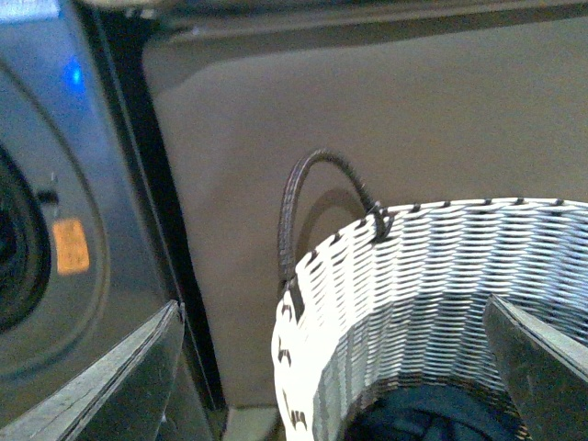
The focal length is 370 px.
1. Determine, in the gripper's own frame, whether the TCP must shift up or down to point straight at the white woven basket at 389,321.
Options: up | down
down
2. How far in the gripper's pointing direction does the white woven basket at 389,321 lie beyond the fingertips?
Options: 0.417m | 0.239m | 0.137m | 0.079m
0.239m
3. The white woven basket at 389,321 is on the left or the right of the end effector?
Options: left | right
right
